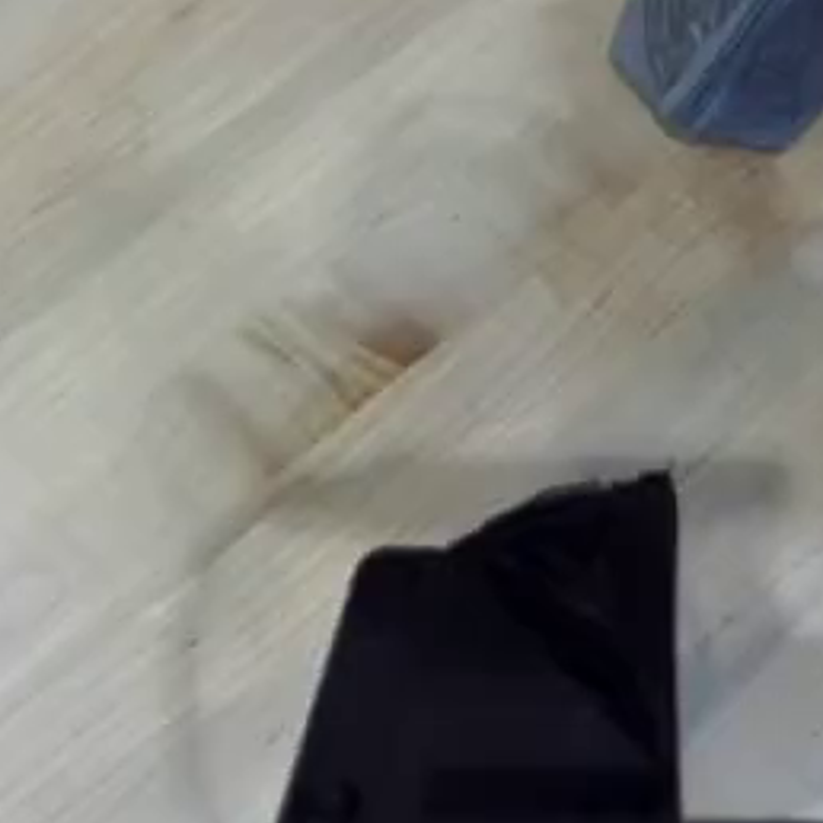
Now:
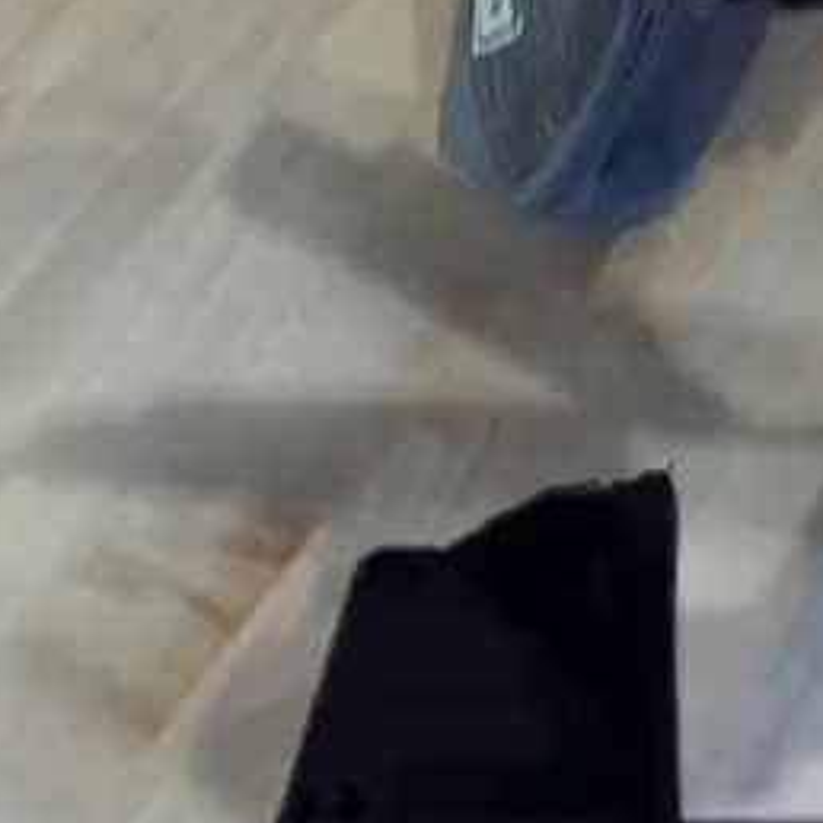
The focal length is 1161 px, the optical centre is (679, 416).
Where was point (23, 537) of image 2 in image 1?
[212, 294]
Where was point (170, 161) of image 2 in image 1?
[392, 27]
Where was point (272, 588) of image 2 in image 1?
[391, 383]
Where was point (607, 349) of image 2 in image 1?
[715, 252]
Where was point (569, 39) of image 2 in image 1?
out of view
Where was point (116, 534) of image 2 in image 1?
[282, 309]
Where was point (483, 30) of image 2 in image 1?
out of view
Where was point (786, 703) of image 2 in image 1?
[807, 595]
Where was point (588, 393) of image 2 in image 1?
[690, 286]
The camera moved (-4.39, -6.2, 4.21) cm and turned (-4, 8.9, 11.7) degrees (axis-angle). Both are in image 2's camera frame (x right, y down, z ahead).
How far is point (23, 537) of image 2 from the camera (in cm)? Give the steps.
In image 1: (212, 294)
Lens distortion: small
Corrected for the turn = (212, 294) rotated by (4, -8.9, -11.7) degrees = (-42, 324)
Disparity in y = 324 − 537 = -213 px
Pixels from centre = 324 − 416 = -92 px
Depth = (focal length × move down − pixels from centre × move ahead) ÷ disparity = (1161 × (-6.2) − (-92) × 4.21) ÷ (-213) = (-7198.2 − (-387.32)) ÷ (-213) = -6810.88 ÷ (-213) = 32.0 cm
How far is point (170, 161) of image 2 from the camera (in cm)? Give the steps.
In image 1: (392, 27)
Lens distortion: small
Corrected for the turn = (392, 27) rotated by (4, -8.9, -11.7) degrees = (92, 1)
Disparity in y = 1 − 161 = -160 px
Pixels from centre = 1 − 416 = -415 px
Depth = (focal length × move down − pixels from centre × move ahead) ÷ disparity = (1161 × (-6.2) − (-415) × 4.21) ÷ (-160) = (-7198.2 − (-1747.15)) ÷ (-160) = -5451.05 ÷ (-160) = 34.1 cm
